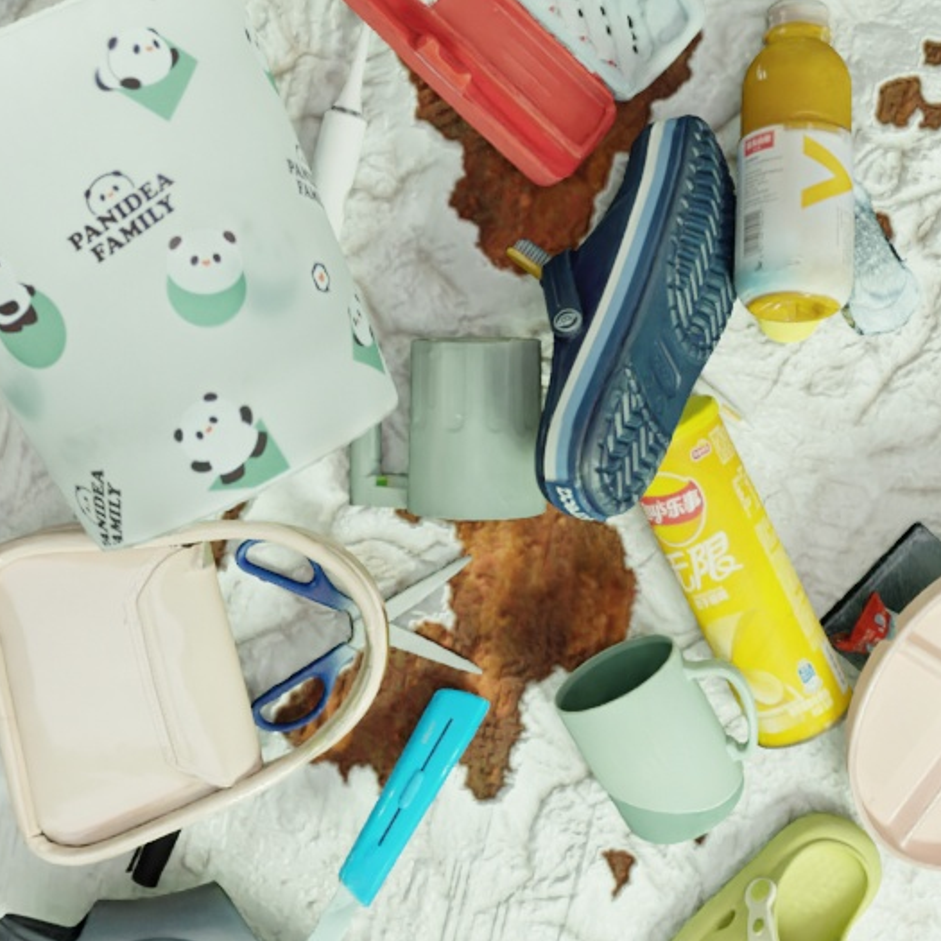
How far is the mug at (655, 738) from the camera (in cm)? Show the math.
Edge pixels: (612, 645), (727, 817)
Real span parallel to the image plane ≈ 12.5 cm
Apparent span = √((727 - 612)² + (817 - 645)²) = 207 px
Focal length ≈ 1640 px
Distance from the camera = focal length · real span / apparent span = 1640 · 12.5 / 207 = 99.0 cm
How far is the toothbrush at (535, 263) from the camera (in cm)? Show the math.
Edge pixels: (513, 243), (744, 421)
Real span parallel to the image plane ≈ 18.0 cm
Apparent span = √((744 - 513)² + (421 - 243)²) = 292 px
Distance from the camera = focal length · real span / apparent span = 1640 · 18.0 / 292 = 101.1 cm
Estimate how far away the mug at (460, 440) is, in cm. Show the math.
Edge pixels: (351, 444), (537, 444)
Real span parallel to the image plane ≈ 11.1 cm
Apparent span = 537 - 351 = 186 px
Distance from the camera = focal length · real span / apparent span = 1640 · 11.1 / 186 = 97.9 cm
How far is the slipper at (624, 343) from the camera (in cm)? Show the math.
Edge pixels: (642, 132), (631, 508)
Real span parallel to the image plane ≈ 21.8 cm
Apparent span = √((642 - 631)² + (508 - 132)²) = 376 px
Distance from the camera = focal length · real span / apparent span = 1640 · 21.8 / 376 = 95.1 cm
